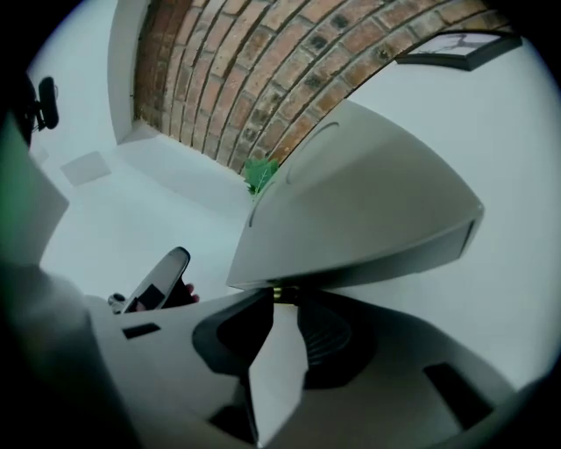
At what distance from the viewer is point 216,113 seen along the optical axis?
1.059 ft

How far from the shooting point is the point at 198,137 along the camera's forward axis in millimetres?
396

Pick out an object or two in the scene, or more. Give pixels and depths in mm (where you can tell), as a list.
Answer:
- small brass knob (277,292)
- box (351,203): 72 mm

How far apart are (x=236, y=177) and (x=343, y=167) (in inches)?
20.55

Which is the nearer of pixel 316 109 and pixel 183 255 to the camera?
pixel 183 255

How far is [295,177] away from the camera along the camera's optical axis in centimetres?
13.5

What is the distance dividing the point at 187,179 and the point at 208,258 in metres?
0.313

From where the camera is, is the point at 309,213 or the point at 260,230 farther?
the point at 260,230

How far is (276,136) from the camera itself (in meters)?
0.373

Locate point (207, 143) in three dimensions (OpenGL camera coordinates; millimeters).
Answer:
(-296, 301, -416)

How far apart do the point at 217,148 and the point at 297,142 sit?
302 mm

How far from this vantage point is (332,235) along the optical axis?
7.3 centimetres

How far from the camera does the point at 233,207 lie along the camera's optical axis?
0.481m

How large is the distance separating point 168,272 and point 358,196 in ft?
0.589

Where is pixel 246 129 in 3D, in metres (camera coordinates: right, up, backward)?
(-0.124, 0.299, -0.363)

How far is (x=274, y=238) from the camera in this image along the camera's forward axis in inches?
4.64

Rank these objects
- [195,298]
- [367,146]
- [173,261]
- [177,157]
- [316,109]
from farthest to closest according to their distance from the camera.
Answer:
[177,157]
[316,109]
[195,298]
[173,261]
[367,146]

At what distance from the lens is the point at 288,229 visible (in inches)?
4.22
